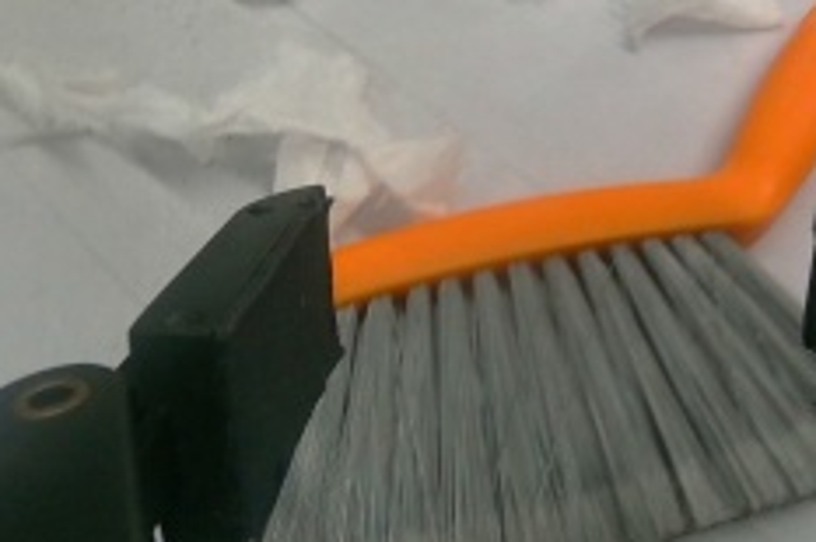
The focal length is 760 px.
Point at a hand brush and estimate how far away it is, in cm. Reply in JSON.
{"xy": [569, 414], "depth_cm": 15.6}
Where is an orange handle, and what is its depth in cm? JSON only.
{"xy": [562, 222], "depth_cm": 17.6}
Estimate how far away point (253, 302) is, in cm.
7.3
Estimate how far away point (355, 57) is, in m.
0.229
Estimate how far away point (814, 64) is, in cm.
21.8
